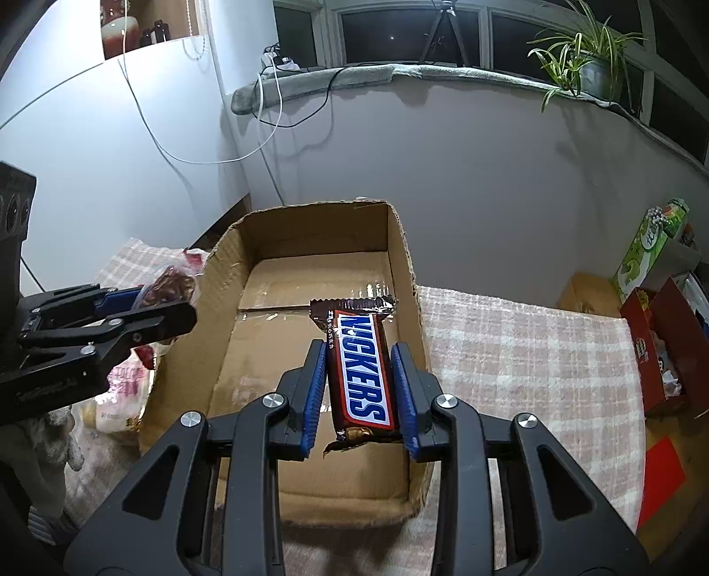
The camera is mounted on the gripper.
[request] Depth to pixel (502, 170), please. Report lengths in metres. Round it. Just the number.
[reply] 0.47
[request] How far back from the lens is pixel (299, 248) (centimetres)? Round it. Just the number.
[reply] 29
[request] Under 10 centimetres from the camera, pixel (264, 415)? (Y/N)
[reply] Y
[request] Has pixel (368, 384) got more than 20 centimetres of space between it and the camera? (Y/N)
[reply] N
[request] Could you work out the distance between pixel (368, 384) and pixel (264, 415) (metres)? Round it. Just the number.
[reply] 0.04
